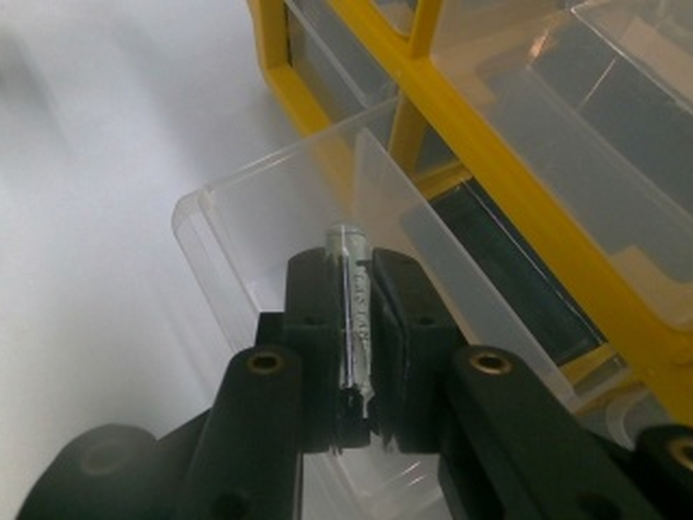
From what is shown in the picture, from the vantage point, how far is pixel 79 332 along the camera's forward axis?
237 millimetres

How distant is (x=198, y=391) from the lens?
0.228m

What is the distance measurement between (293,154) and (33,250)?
0.186 meters

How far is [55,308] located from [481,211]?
23.6cm

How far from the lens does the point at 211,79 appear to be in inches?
12.64

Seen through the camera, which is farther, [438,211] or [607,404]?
[438,211]

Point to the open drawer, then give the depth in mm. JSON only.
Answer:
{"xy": [282, 204], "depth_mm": 199}

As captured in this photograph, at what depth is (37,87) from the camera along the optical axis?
30.9cm

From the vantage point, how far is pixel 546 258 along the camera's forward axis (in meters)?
0.144

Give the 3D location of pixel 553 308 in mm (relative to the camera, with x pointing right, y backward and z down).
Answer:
(102, -242, 24)

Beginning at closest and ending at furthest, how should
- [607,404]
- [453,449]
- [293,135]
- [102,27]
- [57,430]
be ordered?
[453,449]
[607,404]
[57,430]
[293,135]
[102,27]

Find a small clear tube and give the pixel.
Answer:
[347, 310]

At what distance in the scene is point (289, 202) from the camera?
7.95 inches

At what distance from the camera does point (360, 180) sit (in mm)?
201

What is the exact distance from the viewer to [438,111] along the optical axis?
0.161 meters

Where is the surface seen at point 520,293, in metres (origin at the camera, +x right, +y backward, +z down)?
(0.088, -0.247, 0.017)

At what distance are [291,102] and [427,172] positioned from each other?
9.6cm

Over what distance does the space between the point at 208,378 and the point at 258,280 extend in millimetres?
58

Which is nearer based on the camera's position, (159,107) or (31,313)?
(31,313)
